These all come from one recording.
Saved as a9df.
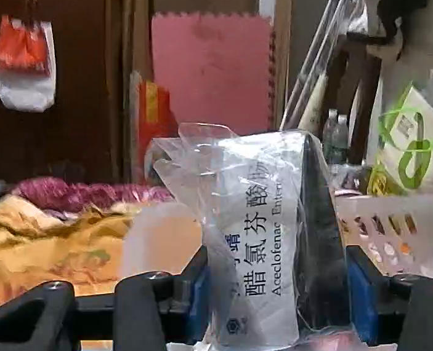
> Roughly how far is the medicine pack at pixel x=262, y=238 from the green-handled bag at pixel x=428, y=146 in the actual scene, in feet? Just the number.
3.2
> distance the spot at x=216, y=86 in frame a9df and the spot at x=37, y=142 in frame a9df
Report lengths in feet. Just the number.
3.7
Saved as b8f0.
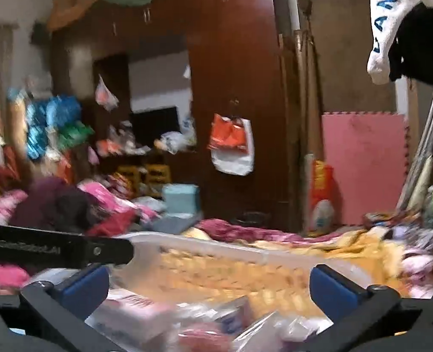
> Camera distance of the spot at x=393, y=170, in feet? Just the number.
7.8
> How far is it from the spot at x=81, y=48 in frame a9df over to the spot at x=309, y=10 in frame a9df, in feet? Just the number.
4.2
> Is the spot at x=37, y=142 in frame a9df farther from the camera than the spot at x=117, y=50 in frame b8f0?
no
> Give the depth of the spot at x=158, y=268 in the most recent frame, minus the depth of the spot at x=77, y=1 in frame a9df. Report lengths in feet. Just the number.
-5.8
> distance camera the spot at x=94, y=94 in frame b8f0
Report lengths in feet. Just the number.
10.1
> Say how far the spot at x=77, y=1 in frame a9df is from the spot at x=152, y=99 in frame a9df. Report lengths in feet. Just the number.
2.3
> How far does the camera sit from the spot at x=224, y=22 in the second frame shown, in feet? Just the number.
7.7
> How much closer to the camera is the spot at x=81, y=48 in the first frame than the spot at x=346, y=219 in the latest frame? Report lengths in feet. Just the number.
1.2
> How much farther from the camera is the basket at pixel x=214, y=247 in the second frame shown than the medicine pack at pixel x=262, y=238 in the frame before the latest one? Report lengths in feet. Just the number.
0.7
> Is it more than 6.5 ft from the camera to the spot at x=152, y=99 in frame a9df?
yes
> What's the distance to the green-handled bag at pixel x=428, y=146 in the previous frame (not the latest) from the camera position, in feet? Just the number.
3.2
